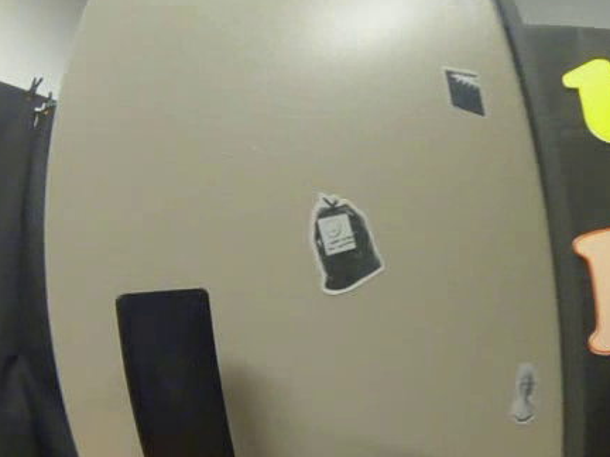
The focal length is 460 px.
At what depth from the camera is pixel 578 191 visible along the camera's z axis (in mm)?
860

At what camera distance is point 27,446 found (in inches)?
34.42

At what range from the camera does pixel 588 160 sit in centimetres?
87.1

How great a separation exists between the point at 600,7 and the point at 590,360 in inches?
44.46

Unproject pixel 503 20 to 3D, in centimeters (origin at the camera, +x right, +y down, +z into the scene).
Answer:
(18.9, -25.6, 38.9)

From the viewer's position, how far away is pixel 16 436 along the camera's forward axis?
863 mm

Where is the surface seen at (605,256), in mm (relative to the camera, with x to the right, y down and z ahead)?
(641, 46, 813)

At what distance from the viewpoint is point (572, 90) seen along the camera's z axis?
91.9cm

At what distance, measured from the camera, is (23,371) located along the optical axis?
0.95 meters

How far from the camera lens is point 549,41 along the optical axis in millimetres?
969

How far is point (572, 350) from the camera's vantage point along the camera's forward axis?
31.4cm

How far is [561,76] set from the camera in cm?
93.6

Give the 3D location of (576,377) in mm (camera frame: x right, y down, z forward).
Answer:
(228, 138, 308)
